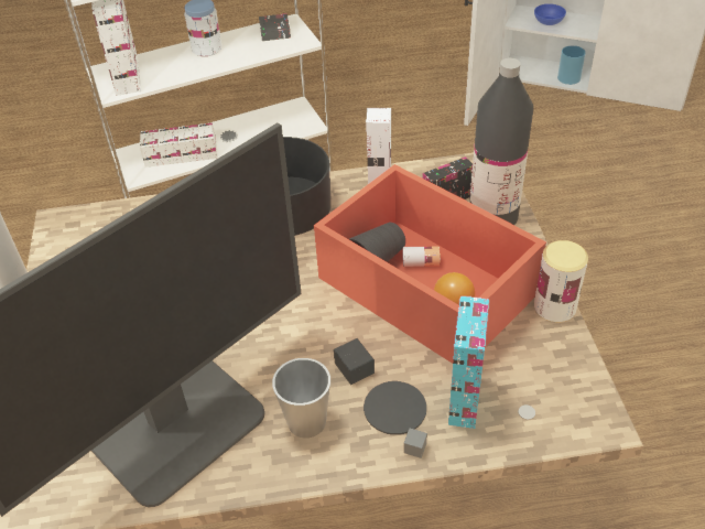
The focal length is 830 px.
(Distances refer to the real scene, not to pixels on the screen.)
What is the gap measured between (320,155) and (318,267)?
9.49 inches

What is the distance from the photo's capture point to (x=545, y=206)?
8.355 feet

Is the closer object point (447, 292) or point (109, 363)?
point (109, 363)

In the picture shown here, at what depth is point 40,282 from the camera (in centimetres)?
88.1

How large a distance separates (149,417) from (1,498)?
0.230m

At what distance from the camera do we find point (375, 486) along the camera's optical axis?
3.698 feet

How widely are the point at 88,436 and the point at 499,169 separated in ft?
2.484

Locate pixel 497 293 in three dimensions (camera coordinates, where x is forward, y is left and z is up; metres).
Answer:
(1.218, -0.211, -0.042)

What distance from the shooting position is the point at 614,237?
2.442 metres

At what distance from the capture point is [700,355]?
213.0cm

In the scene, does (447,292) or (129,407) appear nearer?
(129,407)

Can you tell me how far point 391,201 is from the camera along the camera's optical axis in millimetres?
1449

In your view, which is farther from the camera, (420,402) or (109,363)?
(420,402)

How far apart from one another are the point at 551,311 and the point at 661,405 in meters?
0.892

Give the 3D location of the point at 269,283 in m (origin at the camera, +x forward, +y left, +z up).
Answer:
(1.188, 0.119, -0.028)

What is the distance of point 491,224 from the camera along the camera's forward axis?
1.320m

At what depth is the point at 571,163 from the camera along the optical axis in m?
2.686
